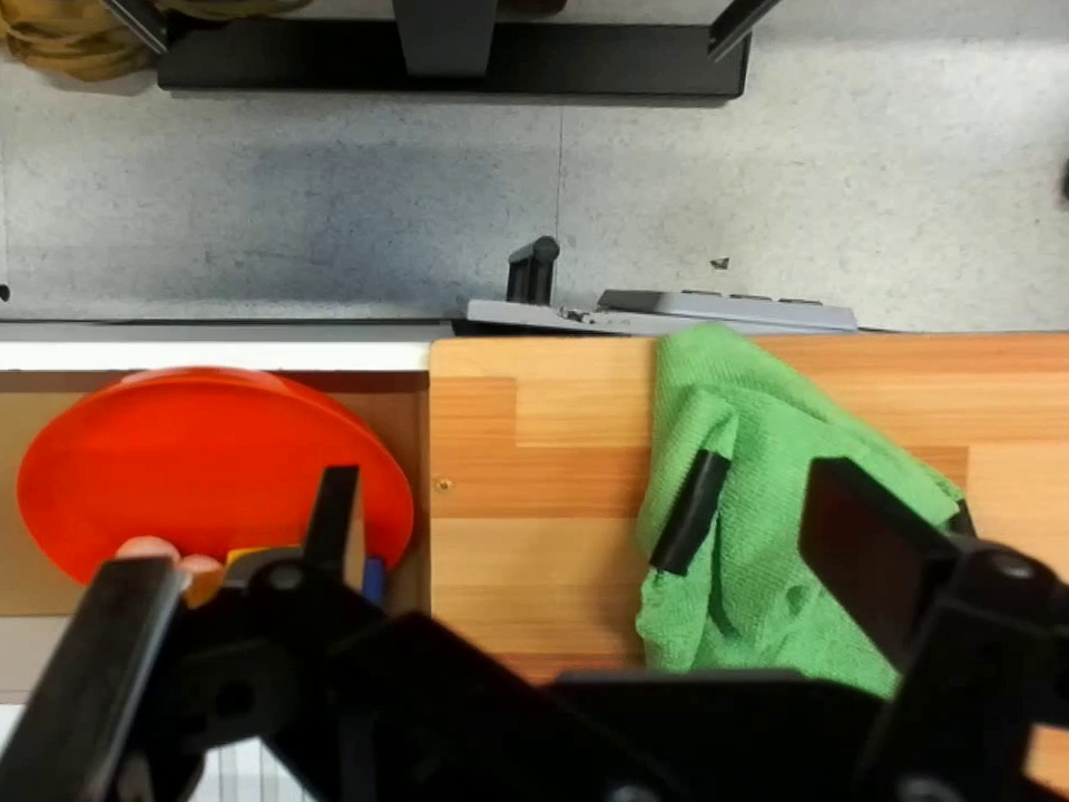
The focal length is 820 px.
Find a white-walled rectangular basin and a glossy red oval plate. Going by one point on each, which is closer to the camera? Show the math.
White-walled rectangular basin: at (70, 357), depth ≈ 36.9 cm
Glossy red oval plate: at (204, 480), depth ≈ 41.0 cm
Compare the depths: 36.9 < 41.0
Closer to the camera: white-walled rectangular basin
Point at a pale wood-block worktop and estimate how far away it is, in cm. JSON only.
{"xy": [543, 557], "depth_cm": 35.6}
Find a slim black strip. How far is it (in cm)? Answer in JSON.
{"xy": [693, 512], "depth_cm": 31.9}
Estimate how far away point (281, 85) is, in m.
0.878
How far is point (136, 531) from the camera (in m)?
0.425
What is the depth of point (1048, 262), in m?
0.898
